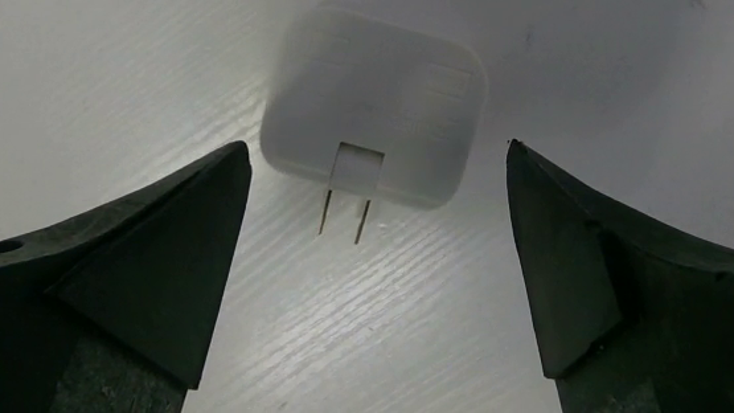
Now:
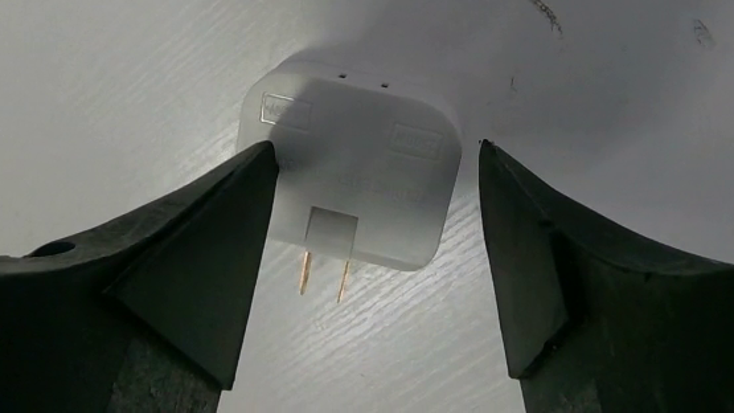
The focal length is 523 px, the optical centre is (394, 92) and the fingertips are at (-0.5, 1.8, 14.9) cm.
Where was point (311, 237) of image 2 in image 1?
[337, 174]
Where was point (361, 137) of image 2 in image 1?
[393, 78]
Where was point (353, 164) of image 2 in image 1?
[385, 105]
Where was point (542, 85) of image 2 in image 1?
[555, 41]
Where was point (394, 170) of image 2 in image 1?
[423, 111]
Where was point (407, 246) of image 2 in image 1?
[431, 183]
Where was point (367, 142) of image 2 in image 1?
[398, 83]
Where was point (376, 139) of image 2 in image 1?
[406, 81]
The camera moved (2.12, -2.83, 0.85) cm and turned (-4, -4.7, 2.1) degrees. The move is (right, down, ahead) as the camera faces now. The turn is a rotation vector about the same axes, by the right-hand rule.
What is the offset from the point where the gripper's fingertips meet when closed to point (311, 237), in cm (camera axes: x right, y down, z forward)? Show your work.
Same point in image 1: (337, 174)
Lens distortion: small
Corrected for the turn = (337, 174) rotated by (4, 4.7, -2.1) degrees = (383, 138)
Disparity in y = 138 - 237 = -99 px
Pixels from centre = 138 - 92 = 46 px
Depth = (focal length · move down - pixels from centre · move ahead) / disparity = (523 · (-2.83) - 46 · 0.85) / (-99) = (-1480.09 - 39.1) / (-99) = -1519.19 / (-99) = 15.3 cm
Right of the camera = (x - centre x) · depth / focal length = (311 - 394) · 15.3 / 523 = -2.4 cm
Down from the camera = (y - centre y) · depth / focal length = (237 - 92) · 15.3 / 523 = 4.2 cm
Offset = (right, down, depth) - fingertips = (-2.4, 4.2, 15.3) - (-0.5, 1.8, 14.9) = (-1.9, 2.4, 0.4) cm
Between the fingers? no
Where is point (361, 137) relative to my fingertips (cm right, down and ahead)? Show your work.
Same point in image 1: (393, 78)
Lens distortion: small
Corrected for the turn = (393, 78) rotated by (4, 4.7, -2.1) degrees = (435, 40)
Disparity in y = 40 - 137 = -97 px
Pixels from centre = 40 - 92 = -52 px
Depth = (focal length · move down - pixels from centre · move ahead) / disparity = (523 · (-2.83) - (-52) · 0.85) / (-97) = (-1480.09 - (-44.2)) / (-97) = -1435.89 / (-97) = 14.8 cm
Right of the camera = (x - centre x) · depth / focal length = (361 - 394) · 14.8 / 523 = -0.9 cm
Down from the camera = (y - centre y) · depth / focal length = (137 - 92) · 14.8 / 523 = 1.3 cm
Offset = (right, down, depth) - fingertips = (-0.9, 1.3, 14.8) - (-0.5, 1.8, 14.9) = (-0.4, -0.5, -0.1) cm
Between the fingers? yes
